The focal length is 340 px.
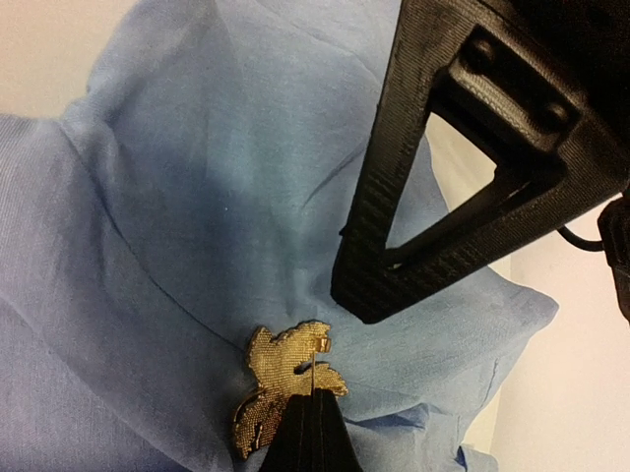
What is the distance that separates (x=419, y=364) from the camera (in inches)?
4.96

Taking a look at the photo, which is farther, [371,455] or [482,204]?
[371,455]

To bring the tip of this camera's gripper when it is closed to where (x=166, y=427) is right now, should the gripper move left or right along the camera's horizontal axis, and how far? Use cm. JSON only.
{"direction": "left", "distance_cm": 3.2}

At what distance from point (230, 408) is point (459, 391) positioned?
5.13 inches

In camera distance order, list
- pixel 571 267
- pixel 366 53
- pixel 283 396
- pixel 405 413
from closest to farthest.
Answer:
pixel 283 396, pixel 405 413, pixel 366 53, pixel 571 267

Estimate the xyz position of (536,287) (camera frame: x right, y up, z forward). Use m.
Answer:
(0.251, -0.056, 0.310)

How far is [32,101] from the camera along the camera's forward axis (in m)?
0.06

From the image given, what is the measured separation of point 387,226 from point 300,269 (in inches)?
1.46

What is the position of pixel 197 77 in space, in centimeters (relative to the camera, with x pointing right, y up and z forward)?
(-3.2, 4.7, 8.8)

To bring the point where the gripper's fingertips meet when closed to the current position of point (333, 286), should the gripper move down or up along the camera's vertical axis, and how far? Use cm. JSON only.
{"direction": "up", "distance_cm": 4.0}

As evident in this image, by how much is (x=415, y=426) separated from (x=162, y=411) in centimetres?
10.3

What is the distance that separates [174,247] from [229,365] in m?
0.03

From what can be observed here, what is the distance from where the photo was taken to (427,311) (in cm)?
12.5

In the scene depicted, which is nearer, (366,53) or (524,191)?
(524,191)

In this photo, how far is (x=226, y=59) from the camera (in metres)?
0.10

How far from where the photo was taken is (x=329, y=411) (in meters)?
0.08

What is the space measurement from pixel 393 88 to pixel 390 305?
0.05m

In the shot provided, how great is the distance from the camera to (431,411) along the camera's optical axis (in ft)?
0.48

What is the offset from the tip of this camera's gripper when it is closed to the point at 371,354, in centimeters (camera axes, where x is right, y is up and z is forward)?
(2.4, 1.0, 2.2)

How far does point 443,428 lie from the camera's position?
0.15 meters

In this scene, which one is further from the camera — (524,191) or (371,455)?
(371,455)

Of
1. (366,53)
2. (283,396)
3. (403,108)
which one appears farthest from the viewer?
(366,53)

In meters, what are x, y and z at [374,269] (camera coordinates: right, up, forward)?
(0.016, -0.008, 0.078)

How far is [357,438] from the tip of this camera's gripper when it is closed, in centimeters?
2.9

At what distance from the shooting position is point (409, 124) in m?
0.06

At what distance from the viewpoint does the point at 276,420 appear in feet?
0.27
